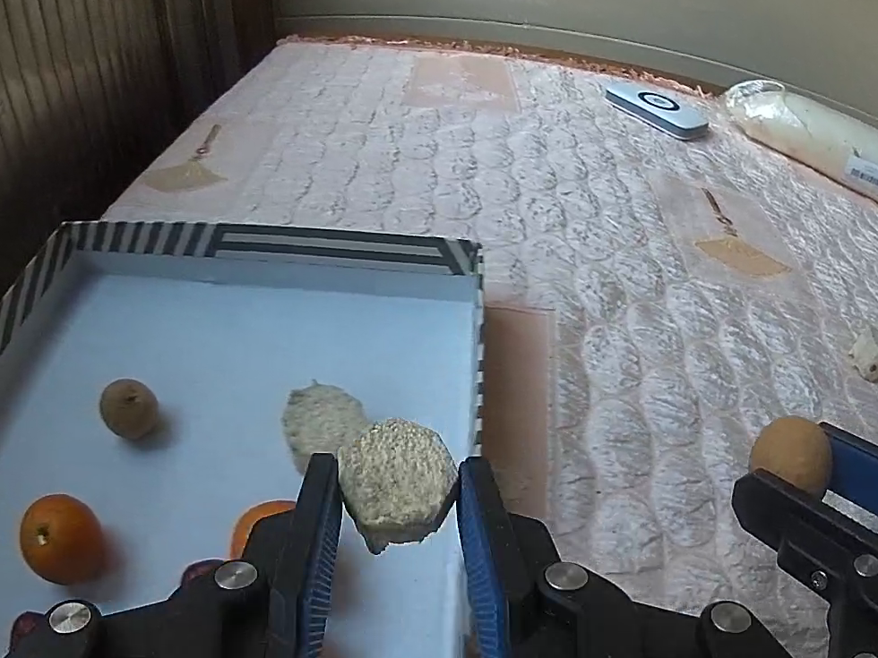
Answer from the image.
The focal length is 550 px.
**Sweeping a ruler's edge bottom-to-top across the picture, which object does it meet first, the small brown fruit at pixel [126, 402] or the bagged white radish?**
The small brown fruit

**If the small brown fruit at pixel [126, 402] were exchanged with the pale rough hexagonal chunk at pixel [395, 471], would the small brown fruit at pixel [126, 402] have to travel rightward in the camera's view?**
Yes

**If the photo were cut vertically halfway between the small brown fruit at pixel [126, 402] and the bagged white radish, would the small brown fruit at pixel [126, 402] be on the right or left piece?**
Left

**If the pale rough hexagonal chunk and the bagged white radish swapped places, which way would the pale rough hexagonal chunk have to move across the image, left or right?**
Right

